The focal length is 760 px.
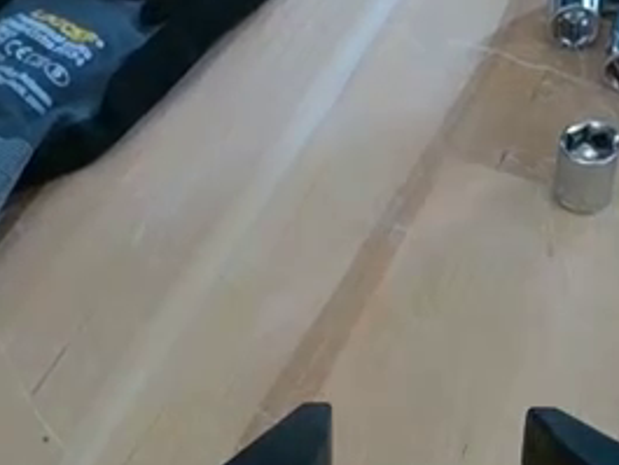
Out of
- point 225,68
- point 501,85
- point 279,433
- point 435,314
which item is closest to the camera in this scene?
point 279,433

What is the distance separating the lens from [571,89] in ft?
0.79

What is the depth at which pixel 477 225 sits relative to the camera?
214 mm

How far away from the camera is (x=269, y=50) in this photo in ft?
0.90

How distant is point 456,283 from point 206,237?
76mm

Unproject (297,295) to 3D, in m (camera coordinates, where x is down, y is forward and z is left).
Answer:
(0.018, 0.210, 0.003)

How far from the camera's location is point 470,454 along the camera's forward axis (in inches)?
6.88

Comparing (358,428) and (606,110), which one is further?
(606,110)

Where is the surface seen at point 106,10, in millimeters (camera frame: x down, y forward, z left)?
(-77, 277, 71)

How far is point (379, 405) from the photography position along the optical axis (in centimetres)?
18.6

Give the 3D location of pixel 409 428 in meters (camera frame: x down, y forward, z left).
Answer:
(0.048, 0.182, -0.025)

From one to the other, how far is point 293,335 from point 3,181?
0.10 meters

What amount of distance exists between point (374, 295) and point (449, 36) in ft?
0.35

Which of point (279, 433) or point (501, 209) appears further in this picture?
point (501, 209)

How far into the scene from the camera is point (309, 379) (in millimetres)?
194

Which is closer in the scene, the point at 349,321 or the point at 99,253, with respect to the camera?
the point at 349,321

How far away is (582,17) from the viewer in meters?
0.24

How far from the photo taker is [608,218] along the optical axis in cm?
20.9

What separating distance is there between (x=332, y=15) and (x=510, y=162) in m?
0.09

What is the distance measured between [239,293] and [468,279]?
64 mm

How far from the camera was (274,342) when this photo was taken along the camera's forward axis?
203mm

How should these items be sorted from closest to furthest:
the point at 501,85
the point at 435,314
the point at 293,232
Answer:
the point at 435,314 < the point at 293,232 < the point at 501,85

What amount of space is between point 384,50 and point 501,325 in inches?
4.49
